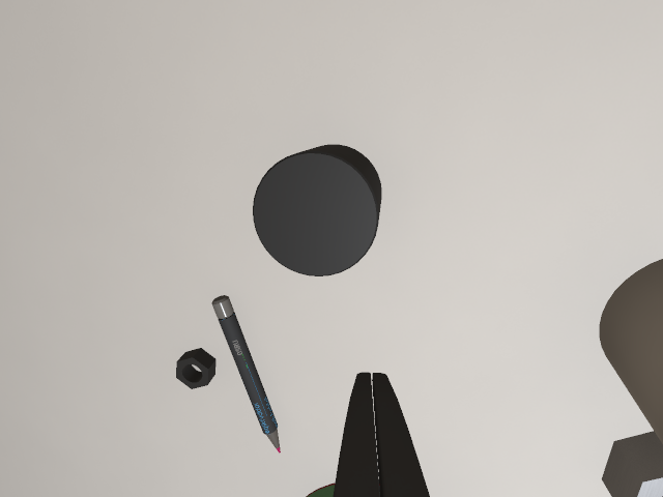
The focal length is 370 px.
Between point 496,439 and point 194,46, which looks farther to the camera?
point 496,439

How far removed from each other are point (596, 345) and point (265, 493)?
0.18 metres

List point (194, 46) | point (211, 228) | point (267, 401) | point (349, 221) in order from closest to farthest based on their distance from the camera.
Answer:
1. point (349, 221)
2. point (194, 46)
3. point (211, 228)
4. point (267, 401)

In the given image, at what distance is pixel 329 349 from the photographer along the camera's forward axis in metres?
0.17

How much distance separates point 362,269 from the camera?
15.8 cm

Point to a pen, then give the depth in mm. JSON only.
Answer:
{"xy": [247, 368], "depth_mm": 174}

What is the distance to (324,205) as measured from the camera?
109 millimetres

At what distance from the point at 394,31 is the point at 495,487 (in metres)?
0.21

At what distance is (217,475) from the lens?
209 mm

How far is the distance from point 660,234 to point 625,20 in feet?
0.24

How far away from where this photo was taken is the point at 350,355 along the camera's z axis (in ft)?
0.56

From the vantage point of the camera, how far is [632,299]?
0.13 metres

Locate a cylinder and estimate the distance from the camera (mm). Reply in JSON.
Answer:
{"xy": [318, 209], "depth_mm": 110}

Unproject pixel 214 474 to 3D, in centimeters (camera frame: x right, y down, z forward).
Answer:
(-6.5, 12.6, 20.9)

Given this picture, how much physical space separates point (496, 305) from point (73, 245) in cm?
19.2

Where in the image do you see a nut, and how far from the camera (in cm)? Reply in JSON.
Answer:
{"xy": [193, 373], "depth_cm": 18.5}

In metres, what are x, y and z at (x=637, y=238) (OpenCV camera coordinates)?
(0.113, -0.004, 0.138)

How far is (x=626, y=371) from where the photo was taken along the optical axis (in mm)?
129

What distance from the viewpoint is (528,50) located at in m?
0.12

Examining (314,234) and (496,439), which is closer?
(314,234)
